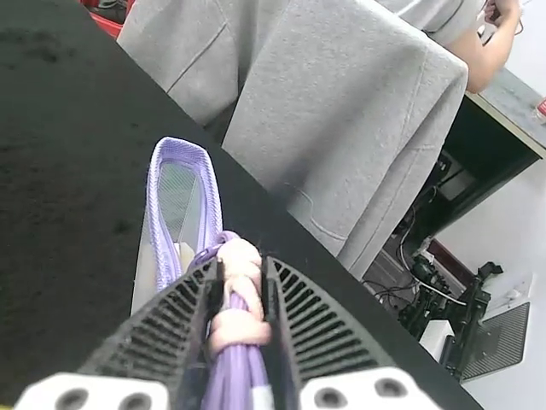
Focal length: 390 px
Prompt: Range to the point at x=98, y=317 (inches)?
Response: Roughly 13.6 inches from the viewpoint.

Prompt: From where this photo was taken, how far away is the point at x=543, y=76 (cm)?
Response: 137.8 centimeters from the camera.

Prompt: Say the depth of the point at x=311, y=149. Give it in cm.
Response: Roughly 59.7 centimeters from the viewpoint.

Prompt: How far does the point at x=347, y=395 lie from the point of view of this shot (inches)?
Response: The camera is 3.0 inches from the point at x=347, y=395.

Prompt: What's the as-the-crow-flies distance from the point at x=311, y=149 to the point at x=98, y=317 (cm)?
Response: Straight line: 38.0 centimeters.

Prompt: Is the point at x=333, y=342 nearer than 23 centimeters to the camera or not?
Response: yep

